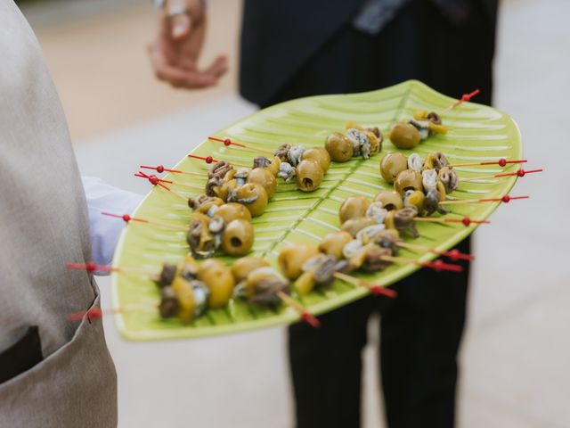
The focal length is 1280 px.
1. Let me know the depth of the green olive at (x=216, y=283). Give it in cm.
Roughly 85.6cm from the viewpoint.
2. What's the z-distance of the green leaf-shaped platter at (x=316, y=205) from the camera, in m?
It's roughly 0.989m from the lens.
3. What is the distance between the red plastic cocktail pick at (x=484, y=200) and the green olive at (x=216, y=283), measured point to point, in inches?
Roughly 8.5in in a straight line.
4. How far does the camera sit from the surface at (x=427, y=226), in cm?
The camera is 93.8cm from the surface at (x=427, y=226).
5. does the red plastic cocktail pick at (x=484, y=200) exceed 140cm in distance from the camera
no
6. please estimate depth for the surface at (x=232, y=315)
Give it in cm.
It's about 85.0cm away.
